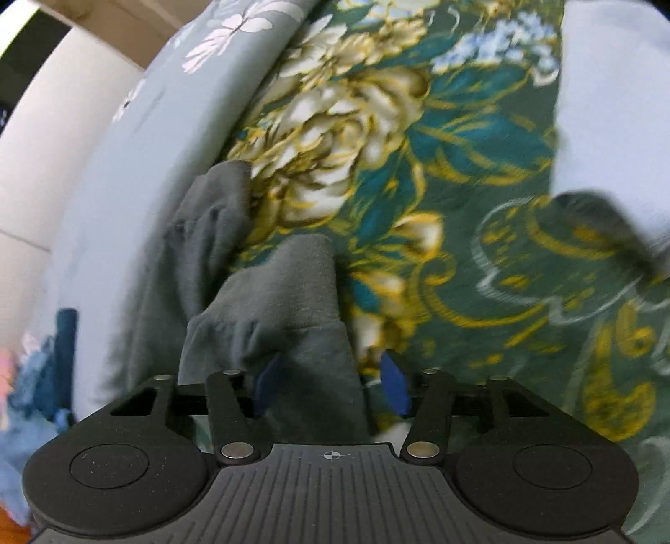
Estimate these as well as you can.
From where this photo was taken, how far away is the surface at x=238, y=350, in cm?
About 15.3cm.

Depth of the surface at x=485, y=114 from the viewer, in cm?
About 17.3cm.

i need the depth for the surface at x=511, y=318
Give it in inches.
About 5.5in.

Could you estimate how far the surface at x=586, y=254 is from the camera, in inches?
About 4.8in.

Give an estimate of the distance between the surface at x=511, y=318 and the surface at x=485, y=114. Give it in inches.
About 5.5in.

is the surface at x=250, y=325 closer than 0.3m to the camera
Yes.

